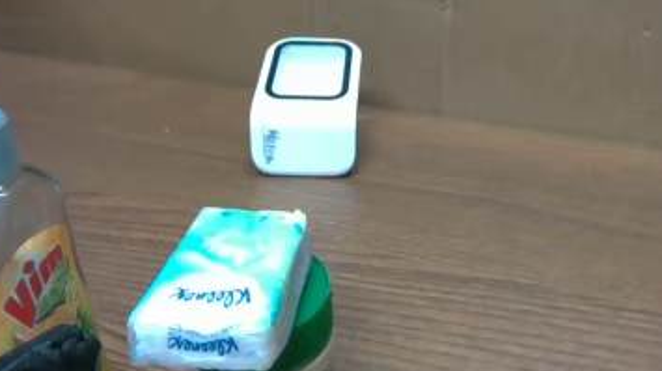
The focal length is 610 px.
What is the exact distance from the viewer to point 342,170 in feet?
1.726

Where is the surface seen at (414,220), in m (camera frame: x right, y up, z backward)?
(0.066, -0.027, -0.468)

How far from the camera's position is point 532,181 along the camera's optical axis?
51.4 cm

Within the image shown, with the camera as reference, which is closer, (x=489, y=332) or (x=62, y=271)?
(x=62, y=271)

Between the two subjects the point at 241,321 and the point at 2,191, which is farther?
the point at 2,191

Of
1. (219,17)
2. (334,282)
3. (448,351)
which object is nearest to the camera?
(448,351)

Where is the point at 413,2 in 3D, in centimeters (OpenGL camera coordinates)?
(8.5, 18.8, -60.4)

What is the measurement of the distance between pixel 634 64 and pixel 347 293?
363mm

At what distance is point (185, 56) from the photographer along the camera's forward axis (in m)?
0.761

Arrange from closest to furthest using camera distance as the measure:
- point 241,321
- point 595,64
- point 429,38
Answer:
1. point 241,321
2. point 595,64
3. point 429,38

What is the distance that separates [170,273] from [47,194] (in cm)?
7.3

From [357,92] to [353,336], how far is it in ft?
0.767

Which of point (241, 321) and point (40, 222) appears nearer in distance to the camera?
point (241, 321)

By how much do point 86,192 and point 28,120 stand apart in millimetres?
185

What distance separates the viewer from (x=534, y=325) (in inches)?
14.20

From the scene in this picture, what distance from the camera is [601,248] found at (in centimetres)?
42.5

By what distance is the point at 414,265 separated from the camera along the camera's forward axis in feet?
1.373

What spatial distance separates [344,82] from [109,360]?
11.27 inches

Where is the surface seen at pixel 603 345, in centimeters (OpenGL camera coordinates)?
(16.0, -9.4, -34.4)

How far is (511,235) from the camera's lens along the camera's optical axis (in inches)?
17.50

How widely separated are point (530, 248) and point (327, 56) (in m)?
0.257

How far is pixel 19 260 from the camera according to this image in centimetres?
26.3

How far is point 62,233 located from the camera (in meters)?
0.280
